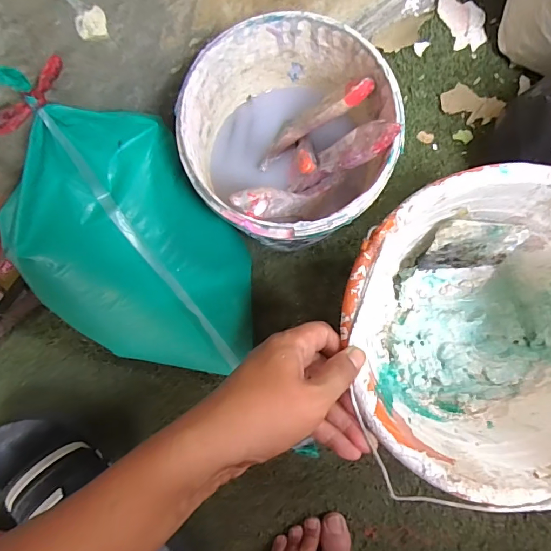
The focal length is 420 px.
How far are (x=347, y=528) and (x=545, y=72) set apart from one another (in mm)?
512

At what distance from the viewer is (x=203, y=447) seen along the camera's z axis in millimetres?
222

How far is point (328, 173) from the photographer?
0.360 m

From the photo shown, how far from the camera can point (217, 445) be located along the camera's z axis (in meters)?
0.224

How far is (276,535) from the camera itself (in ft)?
1.448

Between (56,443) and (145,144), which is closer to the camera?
(145,144)

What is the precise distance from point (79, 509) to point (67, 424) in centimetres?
27.0

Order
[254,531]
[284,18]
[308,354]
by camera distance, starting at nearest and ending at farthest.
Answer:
[308,354] < [284,18] < [254,531]

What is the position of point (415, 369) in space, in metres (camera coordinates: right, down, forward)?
(0.141, 0.095, 0.423)

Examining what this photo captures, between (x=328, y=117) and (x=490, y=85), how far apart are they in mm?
240

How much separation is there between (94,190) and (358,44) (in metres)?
0.232

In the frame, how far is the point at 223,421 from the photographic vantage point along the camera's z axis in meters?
0.230

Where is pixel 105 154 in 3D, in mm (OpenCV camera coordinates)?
(-134, -95, 339)

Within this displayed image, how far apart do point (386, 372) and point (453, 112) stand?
294mm

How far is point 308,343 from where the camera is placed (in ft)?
0.953

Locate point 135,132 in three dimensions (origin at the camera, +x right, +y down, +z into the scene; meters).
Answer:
(-0.111, -0.113, 0.340)

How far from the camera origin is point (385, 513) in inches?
17.32

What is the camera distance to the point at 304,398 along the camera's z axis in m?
0.248

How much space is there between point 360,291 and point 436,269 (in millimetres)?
137

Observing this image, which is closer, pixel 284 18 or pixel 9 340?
pixel 284 18

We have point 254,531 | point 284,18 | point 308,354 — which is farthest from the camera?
point 254,531

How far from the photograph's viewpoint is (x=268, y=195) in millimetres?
313

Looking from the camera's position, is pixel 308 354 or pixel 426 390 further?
pixel 426 390
